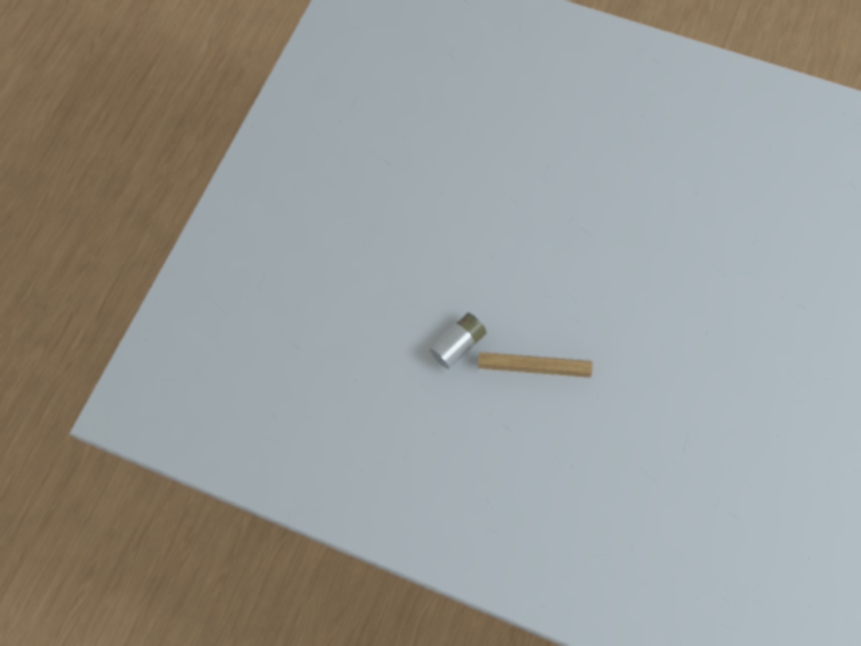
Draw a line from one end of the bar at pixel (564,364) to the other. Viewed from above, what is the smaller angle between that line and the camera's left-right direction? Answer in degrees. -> 6
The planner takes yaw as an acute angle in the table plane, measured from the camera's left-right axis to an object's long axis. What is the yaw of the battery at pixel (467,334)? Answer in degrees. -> 44
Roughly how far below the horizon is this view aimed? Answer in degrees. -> 68
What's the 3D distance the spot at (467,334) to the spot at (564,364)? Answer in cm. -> 11
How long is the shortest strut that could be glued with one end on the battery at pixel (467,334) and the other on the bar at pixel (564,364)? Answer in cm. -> 1
